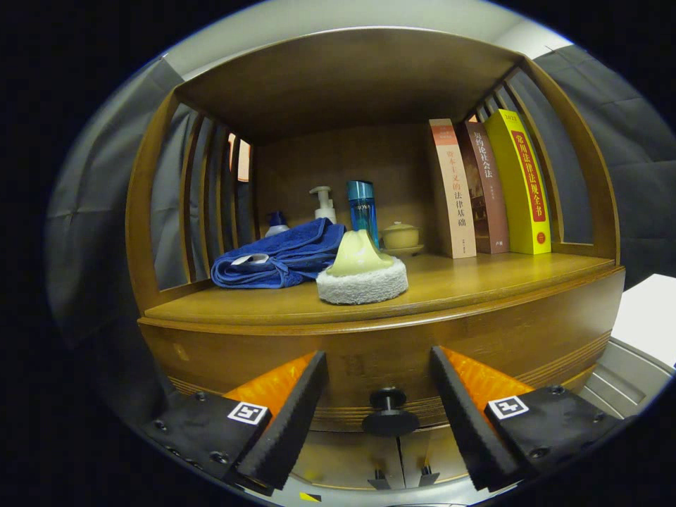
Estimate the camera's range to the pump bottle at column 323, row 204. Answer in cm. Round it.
51
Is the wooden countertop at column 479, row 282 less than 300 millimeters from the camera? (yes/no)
Yes
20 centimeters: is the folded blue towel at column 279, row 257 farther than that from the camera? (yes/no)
Yes
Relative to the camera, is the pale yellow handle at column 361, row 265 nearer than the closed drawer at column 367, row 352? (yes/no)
No
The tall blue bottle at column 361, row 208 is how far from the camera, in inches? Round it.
18
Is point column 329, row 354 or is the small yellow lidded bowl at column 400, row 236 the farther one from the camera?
small yellow lidded bowl at column 400, row 236
